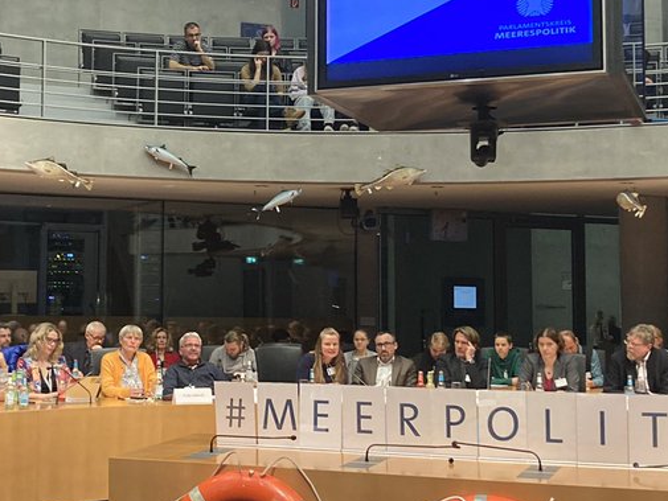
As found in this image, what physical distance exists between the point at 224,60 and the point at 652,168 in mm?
4937

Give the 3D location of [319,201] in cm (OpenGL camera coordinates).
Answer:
(-19, 62, -1573)

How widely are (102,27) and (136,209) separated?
329 cm

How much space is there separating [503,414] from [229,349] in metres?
5.17

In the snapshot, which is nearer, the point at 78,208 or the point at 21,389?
the point at 21,389

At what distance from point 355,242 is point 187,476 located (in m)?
10.6

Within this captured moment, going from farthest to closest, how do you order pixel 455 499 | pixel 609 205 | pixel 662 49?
pixel 609 205, pixel 662 49, pixel 455 499

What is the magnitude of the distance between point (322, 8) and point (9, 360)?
583 cm

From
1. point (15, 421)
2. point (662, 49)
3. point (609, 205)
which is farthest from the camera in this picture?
point (609, 205)

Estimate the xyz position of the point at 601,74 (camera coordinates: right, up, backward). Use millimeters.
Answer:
(1339, 891, -6482)

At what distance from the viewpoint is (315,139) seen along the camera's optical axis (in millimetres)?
13690

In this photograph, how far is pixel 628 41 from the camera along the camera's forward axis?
6756 millimetres

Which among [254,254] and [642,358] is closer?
[642,358]

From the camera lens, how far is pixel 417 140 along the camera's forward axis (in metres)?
13.8

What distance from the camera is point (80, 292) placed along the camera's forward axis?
15.0m

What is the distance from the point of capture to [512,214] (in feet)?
58.3

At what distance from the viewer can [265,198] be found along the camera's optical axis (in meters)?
15.5

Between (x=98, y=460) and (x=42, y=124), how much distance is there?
4.70m

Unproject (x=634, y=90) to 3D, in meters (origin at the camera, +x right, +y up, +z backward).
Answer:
(1.62, 0.87, -6.99)

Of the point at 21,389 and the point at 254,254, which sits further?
the point at 254,254

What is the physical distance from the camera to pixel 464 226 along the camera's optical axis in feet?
56.6

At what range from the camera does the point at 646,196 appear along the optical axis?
593 inches

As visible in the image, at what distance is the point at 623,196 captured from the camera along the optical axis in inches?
498
